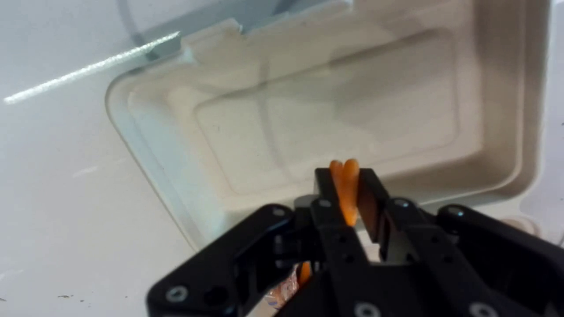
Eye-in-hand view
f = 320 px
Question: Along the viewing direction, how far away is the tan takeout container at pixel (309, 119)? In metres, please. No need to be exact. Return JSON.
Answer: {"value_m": 0.21}

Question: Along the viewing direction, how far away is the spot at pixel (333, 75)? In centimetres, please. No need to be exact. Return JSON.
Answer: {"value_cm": 20}

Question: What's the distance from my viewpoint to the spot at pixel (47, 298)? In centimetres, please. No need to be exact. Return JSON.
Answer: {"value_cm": 34}

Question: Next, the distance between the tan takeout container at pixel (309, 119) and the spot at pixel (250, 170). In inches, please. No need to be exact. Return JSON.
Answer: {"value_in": 2}

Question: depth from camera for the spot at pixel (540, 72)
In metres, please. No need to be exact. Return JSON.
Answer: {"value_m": 0.18}

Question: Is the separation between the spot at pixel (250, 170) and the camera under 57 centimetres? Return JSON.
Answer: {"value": true}

